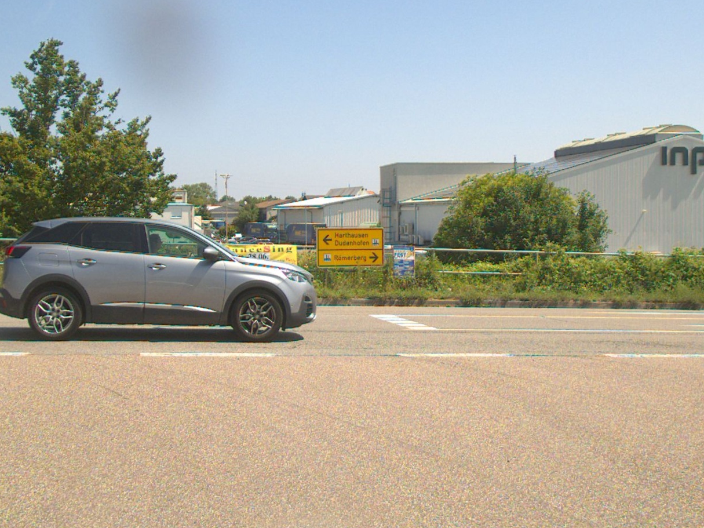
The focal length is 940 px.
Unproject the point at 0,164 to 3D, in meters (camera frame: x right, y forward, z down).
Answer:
(-9.39, 24.75, -2.52)

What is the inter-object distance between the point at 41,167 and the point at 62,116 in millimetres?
2810

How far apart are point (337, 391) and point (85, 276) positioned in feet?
16.5

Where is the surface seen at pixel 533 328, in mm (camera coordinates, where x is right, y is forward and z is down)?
(3046, 15833, 1030)

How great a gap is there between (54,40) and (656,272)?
59.7 feet

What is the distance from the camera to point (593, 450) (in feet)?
21.8

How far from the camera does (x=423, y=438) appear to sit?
6.97 m

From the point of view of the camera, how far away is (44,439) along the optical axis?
21.3ft

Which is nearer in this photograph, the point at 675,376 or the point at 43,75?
the point at 675,376

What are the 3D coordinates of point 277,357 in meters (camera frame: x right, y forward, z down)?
(-0.89, 11.21, 1.07)

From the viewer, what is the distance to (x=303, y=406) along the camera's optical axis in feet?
26.4

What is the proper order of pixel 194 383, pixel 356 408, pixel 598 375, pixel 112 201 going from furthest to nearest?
pixel 112 201, pixel 598 375, pixel 194 383, pixel 356 408

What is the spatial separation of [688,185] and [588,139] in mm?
15045

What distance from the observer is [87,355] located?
1106 cm

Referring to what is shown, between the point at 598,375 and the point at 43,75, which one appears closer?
the point at 598,375

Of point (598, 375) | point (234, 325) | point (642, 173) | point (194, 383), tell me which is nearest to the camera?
point (194, 383)

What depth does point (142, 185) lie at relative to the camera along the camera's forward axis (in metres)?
26.8

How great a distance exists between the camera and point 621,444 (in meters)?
6.83

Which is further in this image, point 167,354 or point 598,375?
point 167,354

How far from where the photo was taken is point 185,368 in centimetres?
1020

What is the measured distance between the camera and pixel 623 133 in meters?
71.3

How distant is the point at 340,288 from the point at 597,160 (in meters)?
42.8

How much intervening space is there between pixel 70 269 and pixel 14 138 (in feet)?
58.9
